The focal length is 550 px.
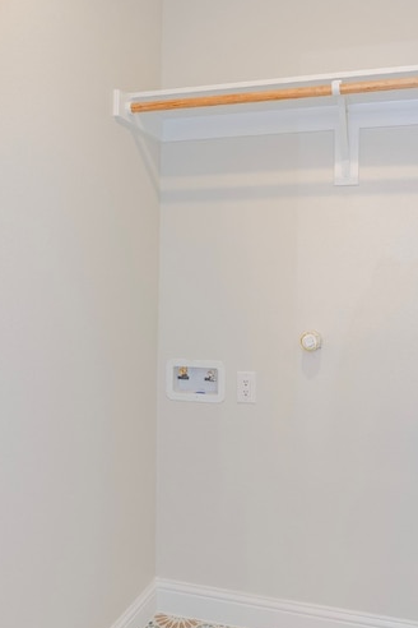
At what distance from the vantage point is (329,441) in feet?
6.66

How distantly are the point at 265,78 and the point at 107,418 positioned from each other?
138cm

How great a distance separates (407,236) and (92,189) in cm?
109

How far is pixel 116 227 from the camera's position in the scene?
1934mm

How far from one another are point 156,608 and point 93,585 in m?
0.53

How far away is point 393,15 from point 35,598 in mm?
2182

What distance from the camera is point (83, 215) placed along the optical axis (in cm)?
175

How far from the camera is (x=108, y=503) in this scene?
196 cm

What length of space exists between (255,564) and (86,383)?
101 centimetres

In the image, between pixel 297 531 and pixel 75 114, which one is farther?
pixel 297 531

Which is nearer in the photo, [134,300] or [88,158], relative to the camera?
[88,158]

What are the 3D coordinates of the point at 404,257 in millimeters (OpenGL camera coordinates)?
(700, 205, -1888)

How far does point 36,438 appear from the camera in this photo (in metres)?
1.59

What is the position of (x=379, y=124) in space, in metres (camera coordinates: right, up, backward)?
(0.61, 0.68, -1.88)

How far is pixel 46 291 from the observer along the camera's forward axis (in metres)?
1.60

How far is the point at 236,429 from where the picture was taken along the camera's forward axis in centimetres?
216

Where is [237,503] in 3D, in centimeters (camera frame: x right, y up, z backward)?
(12, -73, -218)

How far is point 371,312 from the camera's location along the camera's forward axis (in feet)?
6.36

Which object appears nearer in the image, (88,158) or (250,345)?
(88,158)

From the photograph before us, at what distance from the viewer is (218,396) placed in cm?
217

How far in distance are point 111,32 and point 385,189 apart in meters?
1.09
